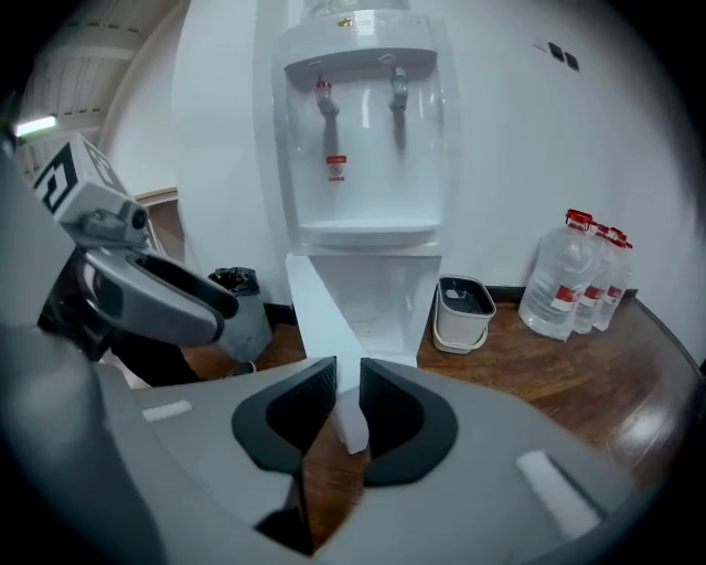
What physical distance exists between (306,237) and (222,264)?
0.580m

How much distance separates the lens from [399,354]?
1.562 feet

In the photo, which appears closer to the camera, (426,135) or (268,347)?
(426,135)

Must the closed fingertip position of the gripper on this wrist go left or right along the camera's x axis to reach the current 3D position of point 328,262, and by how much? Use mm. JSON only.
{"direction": "left", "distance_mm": 42}

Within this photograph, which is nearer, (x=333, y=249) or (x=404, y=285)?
(x=333, y=249)

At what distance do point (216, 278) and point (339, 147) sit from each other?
1.974 feet

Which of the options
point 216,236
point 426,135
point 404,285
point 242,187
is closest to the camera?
point 426,135

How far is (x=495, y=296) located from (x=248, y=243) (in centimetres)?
112.3

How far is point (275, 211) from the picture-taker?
1.706 ft

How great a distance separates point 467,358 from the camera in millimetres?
477

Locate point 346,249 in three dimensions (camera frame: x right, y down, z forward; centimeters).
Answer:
(-0.9, -4.9, 28.3)

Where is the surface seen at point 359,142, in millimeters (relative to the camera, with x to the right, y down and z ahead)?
(11, -221, 227)

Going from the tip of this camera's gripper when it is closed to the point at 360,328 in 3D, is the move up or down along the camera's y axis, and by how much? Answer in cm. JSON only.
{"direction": "down", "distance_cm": 9.1}

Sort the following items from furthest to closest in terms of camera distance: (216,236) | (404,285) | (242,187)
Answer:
(216,236) > (242,187) > (404,285)

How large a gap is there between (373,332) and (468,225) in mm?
560

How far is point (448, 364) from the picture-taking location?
469 mm

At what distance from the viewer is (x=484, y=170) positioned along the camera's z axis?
461mm

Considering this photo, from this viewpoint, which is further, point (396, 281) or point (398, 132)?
point (396, 281)

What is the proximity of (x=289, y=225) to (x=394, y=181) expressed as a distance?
19.8cm

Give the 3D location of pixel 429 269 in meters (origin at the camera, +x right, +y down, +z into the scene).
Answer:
(0.160, -0.018, 0.326)

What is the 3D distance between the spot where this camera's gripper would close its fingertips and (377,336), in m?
0.400

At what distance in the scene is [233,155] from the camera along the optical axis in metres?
0.392

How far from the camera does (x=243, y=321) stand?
464mm

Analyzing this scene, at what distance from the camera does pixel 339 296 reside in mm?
398

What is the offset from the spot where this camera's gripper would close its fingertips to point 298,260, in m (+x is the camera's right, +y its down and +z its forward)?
(-0.089, -0.084, 0.182)

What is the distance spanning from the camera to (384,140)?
0.723 ft

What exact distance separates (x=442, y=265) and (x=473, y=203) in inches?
11.21
